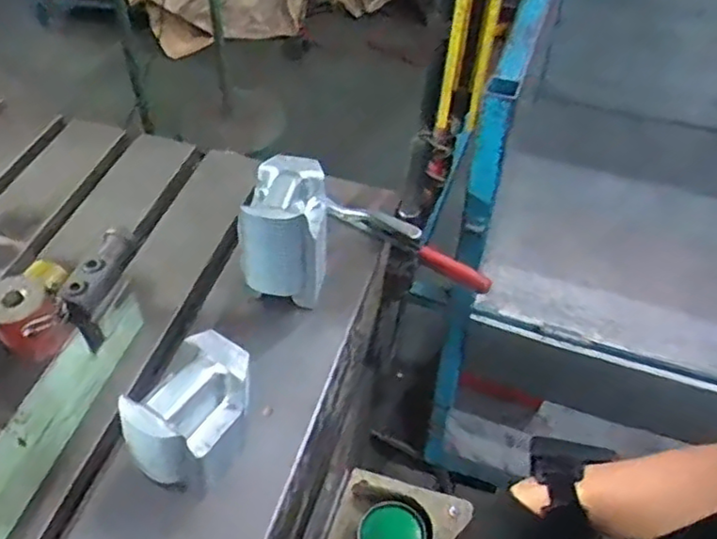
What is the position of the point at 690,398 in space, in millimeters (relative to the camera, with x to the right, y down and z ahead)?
(512, 199, 1020)

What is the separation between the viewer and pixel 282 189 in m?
0.675

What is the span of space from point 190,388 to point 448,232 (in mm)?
634

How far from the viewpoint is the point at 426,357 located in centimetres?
175.2

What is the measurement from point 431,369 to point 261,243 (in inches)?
47.31

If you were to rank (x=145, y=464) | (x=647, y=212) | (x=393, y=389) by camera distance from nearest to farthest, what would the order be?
1. (x=145, y=464)
2. (x=647, y=212)
3. (x=393, y=389)

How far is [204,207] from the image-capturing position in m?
0.815

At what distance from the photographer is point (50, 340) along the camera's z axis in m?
0.535

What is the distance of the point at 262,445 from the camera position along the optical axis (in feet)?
2.111

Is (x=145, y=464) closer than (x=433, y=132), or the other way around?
(x=145, y=464)

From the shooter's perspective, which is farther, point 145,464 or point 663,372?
point 663,372

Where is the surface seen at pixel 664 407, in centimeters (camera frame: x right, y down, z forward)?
(49.4, 22.4, 106.5)

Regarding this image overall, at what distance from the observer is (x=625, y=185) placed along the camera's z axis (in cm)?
132.7

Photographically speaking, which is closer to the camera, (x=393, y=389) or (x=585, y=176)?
(x=585, y=176)

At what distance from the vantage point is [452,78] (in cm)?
84.9

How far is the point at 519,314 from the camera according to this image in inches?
42.71

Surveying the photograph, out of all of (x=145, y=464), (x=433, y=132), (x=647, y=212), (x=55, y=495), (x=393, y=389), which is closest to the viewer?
(x=145, y=464)

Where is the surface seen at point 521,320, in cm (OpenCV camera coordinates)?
(26.8, 8.4, 107.8)

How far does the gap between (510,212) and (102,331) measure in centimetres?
98.5

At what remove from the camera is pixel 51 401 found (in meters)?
0.576

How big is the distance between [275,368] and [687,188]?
102.3cm

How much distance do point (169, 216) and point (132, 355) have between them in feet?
0.582

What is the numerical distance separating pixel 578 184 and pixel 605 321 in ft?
1.192
